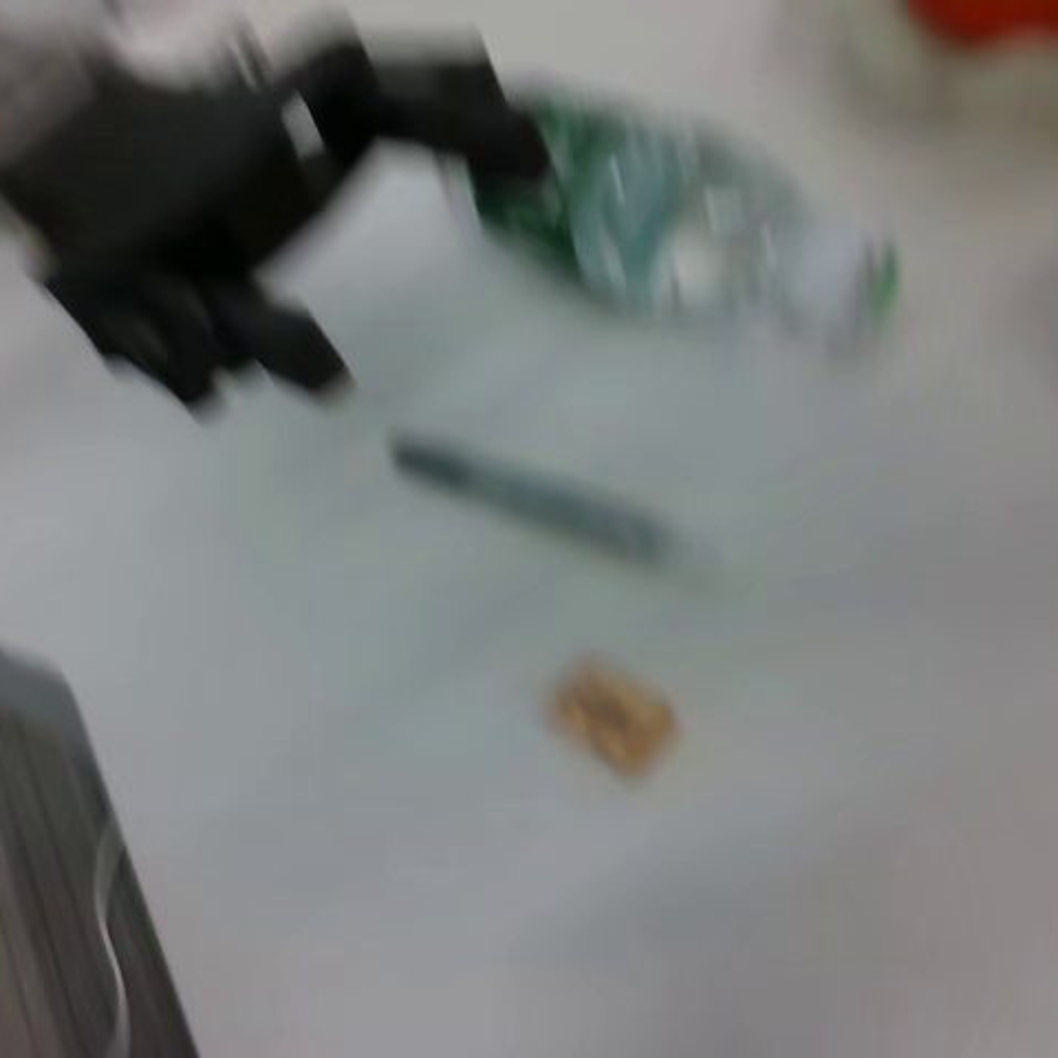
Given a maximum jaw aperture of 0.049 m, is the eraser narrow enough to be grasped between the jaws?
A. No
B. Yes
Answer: B
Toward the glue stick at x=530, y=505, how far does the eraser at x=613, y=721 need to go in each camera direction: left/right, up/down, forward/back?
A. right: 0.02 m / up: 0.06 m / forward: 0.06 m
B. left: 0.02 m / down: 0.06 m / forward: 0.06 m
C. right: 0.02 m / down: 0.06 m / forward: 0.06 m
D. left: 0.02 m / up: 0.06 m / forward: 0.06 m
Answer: D
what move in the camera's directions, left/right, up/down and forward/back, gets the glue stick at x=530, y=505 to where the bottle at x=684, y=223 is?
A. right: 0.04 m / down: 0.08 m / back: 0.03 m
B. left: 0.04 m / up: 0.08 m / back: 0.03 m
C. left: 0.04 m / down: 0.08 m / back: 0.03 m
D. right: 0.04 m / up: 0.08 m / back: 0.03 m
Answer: D
